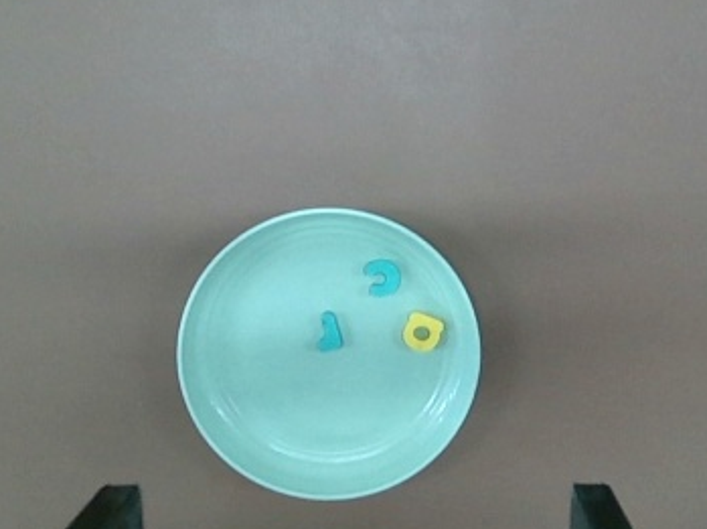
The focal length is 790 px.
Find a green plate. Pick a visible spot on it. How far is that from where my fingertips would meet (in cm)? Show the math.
Where the fingertips would meet: at (358, 506), depth ≈ 16.4 cm
Green plate: at (308, 414), depth ≈ 53.5 cm
Forward = object depth - fingertip depth = 53.5 - 16.4 = 37.1 cm
Right of the fingertips ≈ -5.7 cm
Down from the fingertips ≈ 7.7 cm
Total distance = sqrt(forward^2 + right^2 + down^2) = sqrt(37.1^2 + (-5.7)^2 + 7.7^2) = 38.3 cm
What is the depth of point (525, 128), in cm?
52.6
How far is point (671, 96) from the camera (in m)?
0.529
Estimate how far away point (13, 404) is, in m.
0.529
